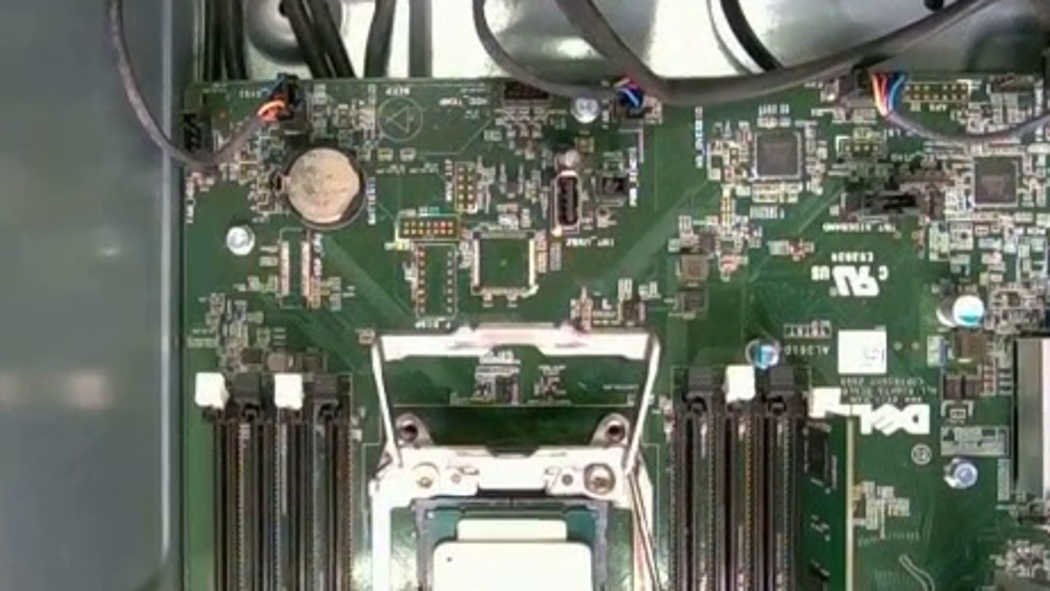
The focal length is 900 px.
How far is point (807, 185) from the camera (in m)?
0.242
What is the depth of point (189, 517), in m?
0.248
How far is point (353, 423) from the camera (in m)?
0.246
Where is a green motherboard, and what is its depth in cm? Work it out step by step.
Position in the image: (780, 294)
Opposite edges: (185, 457), (1017, 463)
Size in the image = √((1017 − 185)² + (463 − 457)²) = 832 px
Physical size ≈ 22.6 cm
Distance = focal length × physical size ÷ size in the image = 900 × 22.6 ÷ 832 = 24.4 cm
